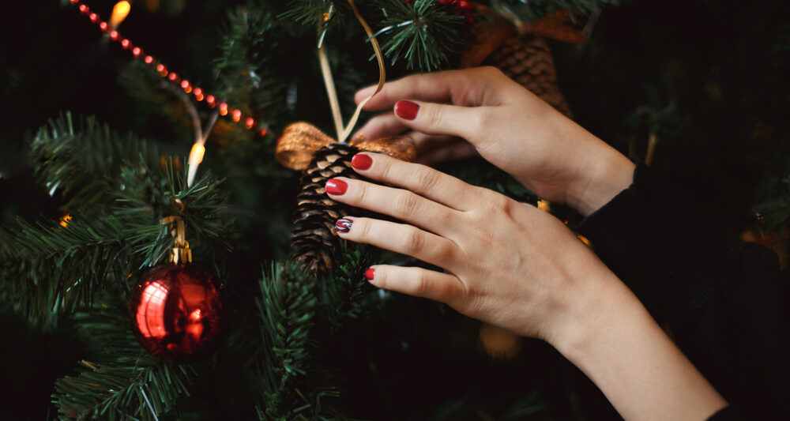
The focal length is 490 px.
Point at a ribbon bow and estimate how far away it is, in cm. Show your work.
Location: (317, 139)
Edges: (277, 145), (413, 145)
Span in pixels = 413 - 277 = 136 px
Physical span ≈ 9.5 cm
Depth = focal length × physical span / span in pixels = 490 × 9.5 / 136 = 34.2 cm
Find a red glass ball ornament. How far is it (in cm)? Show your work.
Location: (178, 313)
Edges: (164, 265), (192, 360)
Span in pixels = √((192 - 164)² + (360 - 265)²) = 99 px
Physical span ≈ 5.5 cm
Depth = focal length × physical span / span in pixels = 490 × 5.5 / 99 = 27.2 cm
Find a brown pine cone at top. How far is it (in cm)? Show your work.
Location: (321, 208)
Edges: (310, 269), (333, 143)
Span in pixels = √((333 - 310)² + (269 - 143)²) = 128 px
Physical span ≈ 8.0 cm
Depth = focal length × physical span / span in pixels = 490 × 8.0 / 128 = 30.6 cm
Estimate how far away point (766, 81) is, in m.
0.400
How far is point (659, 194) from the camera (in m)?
0.342
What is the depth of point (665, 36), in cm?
43.0
